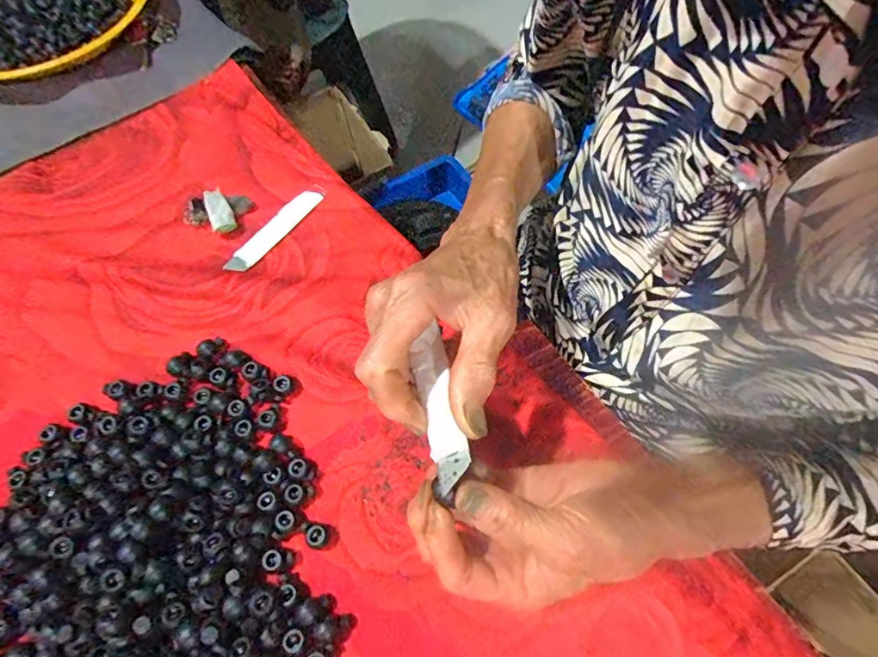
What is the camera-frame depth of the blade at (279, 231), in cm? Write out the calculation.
Edge pixels: (231, 271), (316, 192)
True span across the view ≈ 10.0 cm
Apparent span = √((316 - 231)² + (271 - 192)²) = 116 px
Focal length ≈ 480 px
Distance from the camera = focal length × true span / apparent span = 480 × 10.0 / 116 = 41.4 cm
